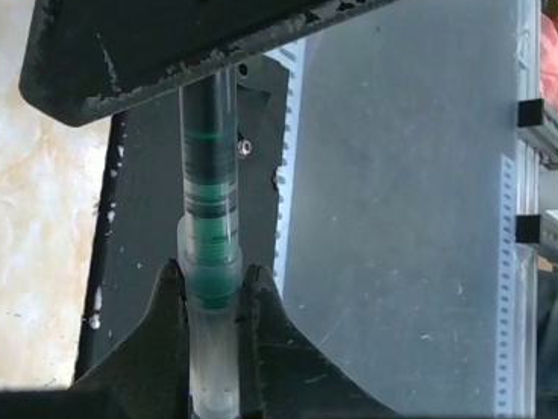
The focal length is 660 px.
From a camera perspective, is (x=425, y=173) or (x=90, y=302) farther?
(x=425, y=173)

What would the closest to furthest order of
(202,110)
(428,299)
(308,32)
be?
(308,32) → (202,110) → (428,299)

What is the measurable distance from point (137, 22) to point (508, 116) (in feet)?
2.180

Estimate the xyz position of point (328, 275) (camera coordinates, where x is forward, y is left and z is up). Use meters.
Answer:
(0.416, -0.030, -0.041)

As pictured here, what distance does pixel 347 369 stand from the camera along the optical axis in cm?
43.0

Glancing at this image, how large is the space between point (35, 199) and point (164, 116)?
3.21 inches

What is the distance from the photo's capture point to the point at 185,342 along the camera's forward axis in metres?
0.098

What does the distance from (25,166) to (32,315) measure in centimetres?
5.9

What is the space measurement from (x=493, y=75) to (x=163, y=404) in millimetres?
660

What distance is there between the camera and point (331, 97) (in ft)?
1.407

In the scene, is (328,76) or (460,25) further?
(460,25)

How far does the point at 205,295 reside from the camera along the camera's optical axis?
11.9 cm

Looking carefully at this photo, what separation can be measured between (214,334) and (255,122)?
0.259 m

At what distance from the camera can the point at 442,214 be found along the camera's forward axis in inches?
21.87

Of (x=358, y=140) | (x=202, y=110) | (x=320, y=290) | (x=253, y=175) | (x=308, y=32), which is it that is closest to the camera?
(x=308, y=32)

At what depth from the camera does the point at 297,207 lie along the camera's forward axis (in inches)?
15.48

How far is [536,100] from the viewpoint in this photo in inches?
28.15

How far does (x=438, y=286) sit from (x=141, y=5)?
48.4 centimetres

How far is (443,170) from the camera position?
0.563 metres

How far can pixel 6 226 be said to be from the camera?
9.66 inches

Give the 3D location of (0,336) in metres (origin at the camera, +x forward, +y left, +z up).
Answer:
(0.241, 0.106, -0.048)

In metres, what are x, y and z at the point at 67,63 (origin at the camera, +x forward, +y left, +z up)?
(0.100, 0.033, 0.023)

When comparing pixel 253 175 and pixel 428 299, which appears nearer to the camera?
pixel 253 175
